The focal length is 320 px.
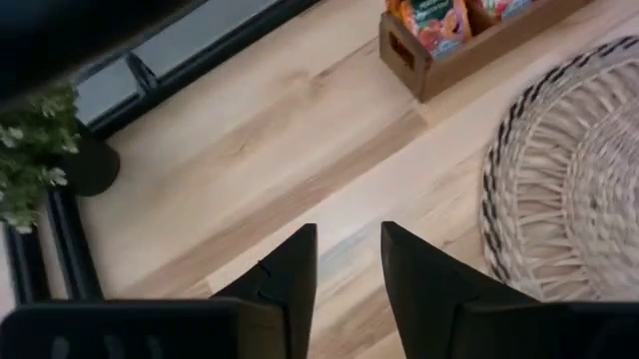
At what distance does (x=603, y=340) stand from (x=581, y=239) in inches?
11.51

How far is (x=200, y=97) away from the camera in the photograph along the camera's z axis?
15.56 inches

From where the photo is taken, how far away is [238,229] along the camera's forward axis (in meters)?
0.33

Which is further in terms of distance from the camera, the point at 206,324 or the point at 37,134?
the point at 37,134

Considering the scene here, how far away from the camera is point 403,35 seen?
292 millimetres

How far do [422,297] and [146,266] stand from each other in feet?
1.11

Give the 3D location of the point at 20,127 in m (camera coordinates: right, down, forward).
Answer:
(-0.219, -0.040, 0.233)

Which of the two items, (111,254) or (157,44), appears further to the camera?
(157,44)

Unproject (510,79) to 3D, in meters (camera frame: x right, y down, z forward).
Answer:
(0.191, -0.104, 0.323)

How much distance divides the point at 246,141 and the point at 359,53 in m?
0.16

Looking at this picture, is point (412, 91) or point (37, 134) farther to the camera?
point (412, 91)

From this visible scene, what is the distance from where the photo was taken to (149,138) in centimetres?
38.9

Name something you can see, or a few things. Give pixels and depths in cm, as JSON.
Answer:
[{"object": "tray", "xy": [472, 43], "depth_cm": 29.1}]

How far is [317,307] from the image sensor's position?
28.8cm

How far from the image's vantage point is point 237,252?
0.32 meters

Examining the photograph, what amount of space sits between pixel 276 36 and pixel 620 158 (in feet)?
1.23

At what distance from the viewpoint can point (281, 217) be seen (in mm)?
323

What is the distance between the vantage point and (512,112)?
12.19 inches
